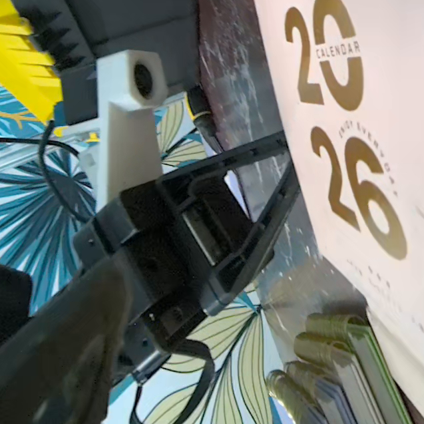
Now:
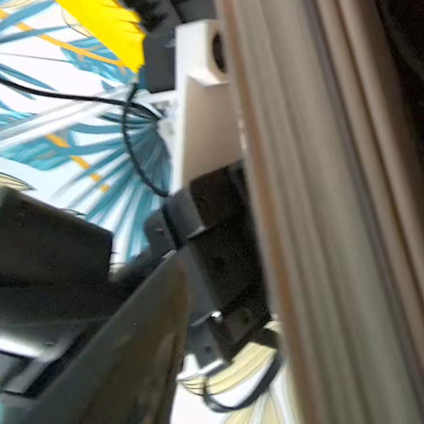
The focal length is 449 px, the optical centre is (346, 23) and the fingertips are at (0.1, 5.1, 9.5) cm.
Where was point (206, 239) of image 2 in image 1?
[139, 243]
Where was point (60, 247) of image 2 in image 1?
out of view
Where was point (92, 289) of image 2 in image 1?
[11, 325]
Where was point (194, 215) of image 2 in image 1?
[125, 221]
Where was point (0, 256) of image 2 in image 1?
out of view
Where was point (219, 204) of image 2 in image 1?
[149, 211]
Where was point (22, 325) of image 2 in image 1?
out of view
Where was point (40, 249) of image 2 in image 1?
out of view
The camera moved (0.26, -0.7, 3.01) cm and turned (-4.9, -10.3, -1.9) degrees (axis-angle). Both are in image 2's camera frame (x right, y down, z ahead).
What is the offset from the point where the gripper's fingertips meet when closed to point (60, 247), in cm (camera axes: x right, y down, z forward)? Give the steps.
Same point in image 1: out of view, so can't triangulate
Depth by eye: about 21.2 cm
Right of the camera: about -13.5 cm
Down from the camera: about 9.9 cm
Offset = (right, down, depth) - fingertips = (-13.5, 9.9, 21.2) - (0.1, 5.1, 9.5) = (-13.6, 4.8, 11.7) cm
Would closing now pinch that exact spot? no
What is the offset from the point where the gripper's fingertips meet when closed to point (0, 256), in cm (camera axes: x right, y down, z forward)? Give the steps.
Same point in image 1: out of view, so can't triangulate
Depth by eye: about 19.3 cm
Right of the camera: about -14.9 cm
Down from the camera: about 9.4 cm
Offset = (right, down, depth) - fingertips = (-14.9, 9.4, 19.3) - (0.1, 5.1, 9.5) = (-15.0, 4.3, 9.8) cm
Would closing now pinch that exact spot? no
